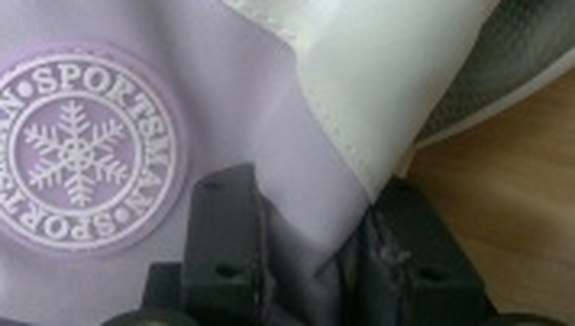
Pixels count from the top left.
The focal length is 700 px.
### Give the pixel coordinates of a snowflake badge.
(x=79, y=150)

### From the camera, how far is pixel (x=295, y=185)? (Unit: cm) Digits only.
8.7

